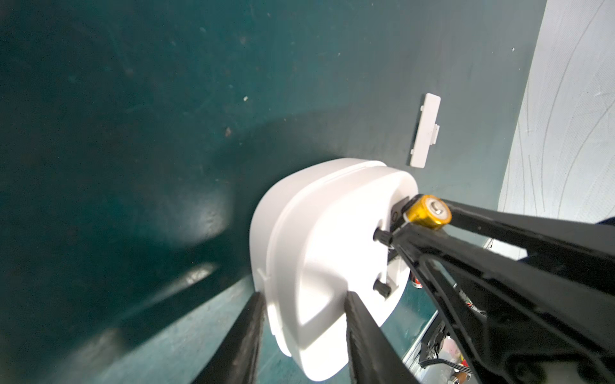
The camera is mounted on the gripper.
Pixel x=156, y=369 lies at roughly 85 mm from the camera.
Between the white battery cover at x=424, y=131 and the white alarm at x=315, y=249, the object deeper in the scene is the white battery cover.
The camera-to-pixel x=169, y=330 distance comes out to 85 mm.
